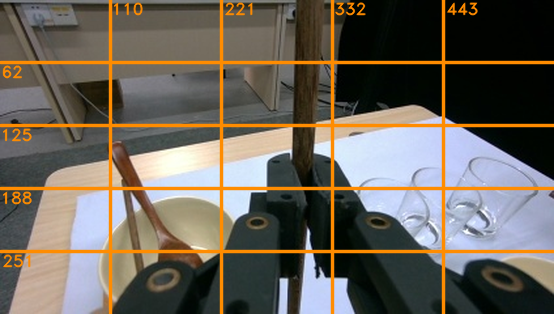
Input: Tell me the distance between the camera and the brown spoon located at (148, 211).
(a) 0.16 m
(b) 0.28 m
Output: (b) 0.28 m
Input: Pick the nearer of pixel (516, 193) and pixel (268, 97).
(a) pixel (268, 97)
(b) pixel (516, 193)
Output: (b) pixel (516, 193)
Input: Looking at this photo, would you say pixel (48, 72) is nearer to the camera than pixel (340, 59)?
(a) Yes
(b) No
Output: (a) Yes
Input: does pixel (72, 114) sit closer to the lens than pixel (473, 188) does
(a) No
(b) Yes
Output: (a) No
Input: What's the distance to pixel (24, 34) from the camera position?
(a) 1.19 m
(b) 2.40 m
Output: (a) 1.19 m
